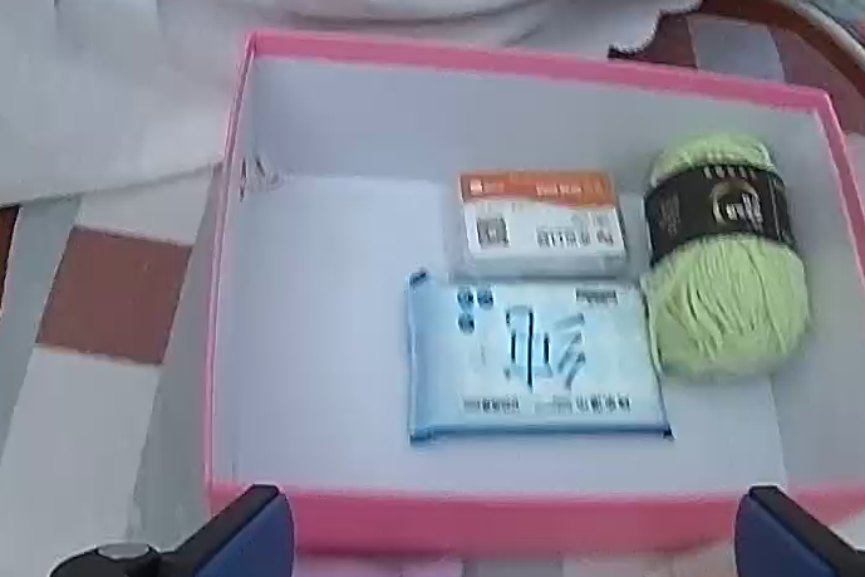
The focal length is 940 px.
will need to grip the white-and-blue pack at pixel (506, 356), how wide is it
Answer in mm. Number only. 75
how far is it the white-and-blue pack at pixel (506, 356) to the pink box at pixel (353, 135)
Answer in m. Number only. 0.131
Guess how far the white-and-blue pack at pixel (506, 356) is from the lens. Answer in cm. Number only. 43.9
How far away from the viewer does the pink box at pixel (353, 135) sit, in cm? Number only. 45.3
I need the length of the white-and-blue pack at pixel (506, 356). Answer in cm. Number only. 11.6
